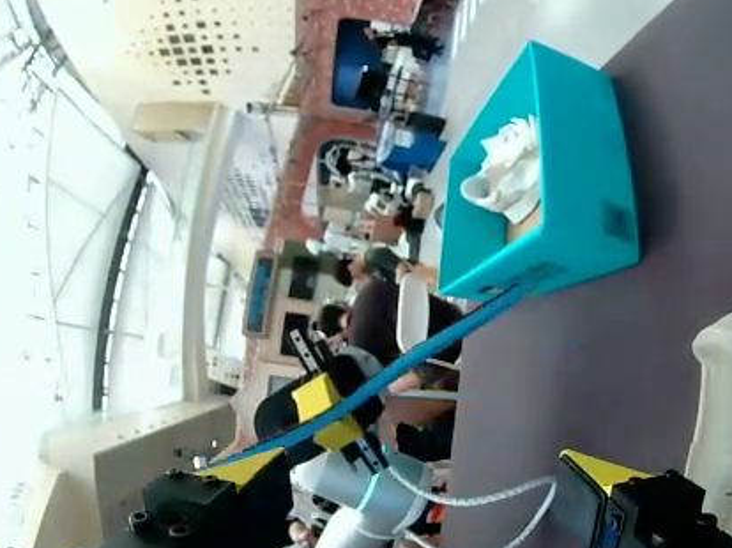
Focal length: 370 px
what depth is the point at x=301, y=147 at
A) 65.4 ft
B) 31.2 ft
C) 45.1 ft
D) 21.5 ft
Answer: D
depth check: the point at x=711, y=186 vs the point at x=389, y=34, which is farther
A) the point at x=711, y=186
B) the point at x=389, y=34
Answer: B
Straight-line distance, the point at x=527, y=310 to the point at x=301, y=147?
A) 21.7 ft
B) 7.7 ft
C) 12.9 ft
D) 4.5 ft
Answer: A
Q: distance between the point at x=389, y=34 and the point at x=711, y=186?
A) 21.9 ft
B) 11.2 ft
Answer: A
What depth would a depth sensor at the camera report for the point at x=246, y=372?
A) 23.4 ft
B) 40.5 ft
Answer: A
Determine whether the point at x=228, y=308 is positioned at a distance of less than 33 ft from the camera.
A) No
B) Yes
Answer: B
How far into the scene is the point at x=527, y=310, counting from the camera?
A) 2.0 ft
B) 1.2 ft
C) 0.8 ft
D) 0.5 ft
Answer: A
